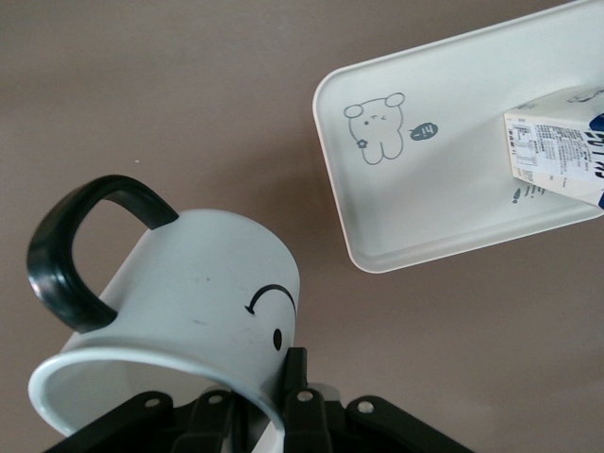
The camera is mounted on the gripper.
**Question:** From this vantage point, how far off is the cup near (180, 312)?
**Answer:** 12.0 cm

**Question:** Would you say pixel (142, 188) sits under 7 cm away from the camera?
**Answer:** No

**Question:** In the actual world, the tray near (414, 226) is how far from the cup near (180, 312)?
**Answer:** 32.7 cm

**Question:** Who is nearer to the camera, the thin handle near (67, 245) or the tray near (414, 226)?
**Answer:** The thin handle

